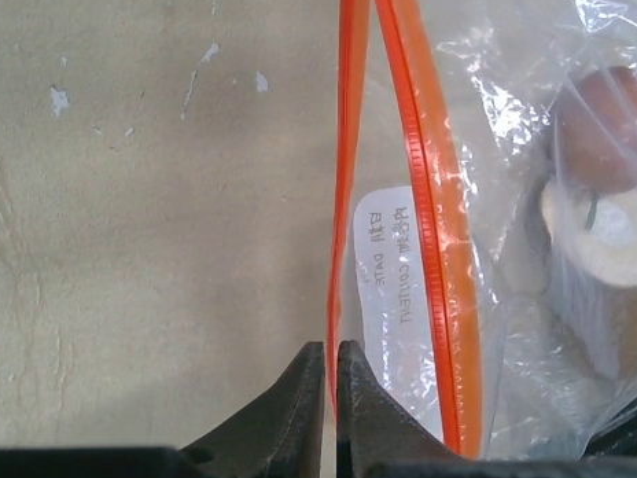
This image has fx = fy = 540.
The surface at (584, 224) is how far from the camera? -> 31.9 cm
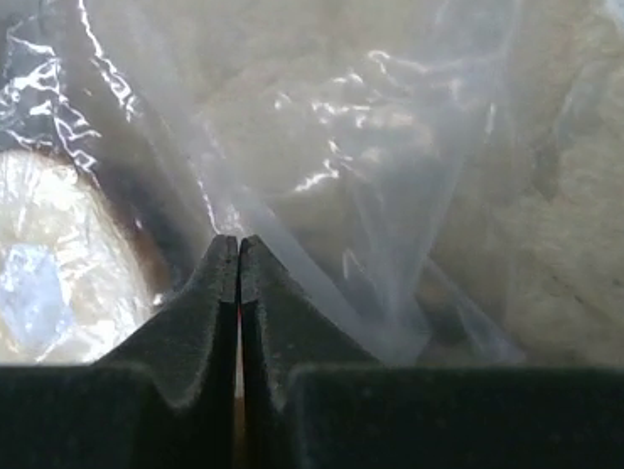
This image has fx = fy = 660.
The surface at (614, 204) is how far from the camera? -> 9.5 cm
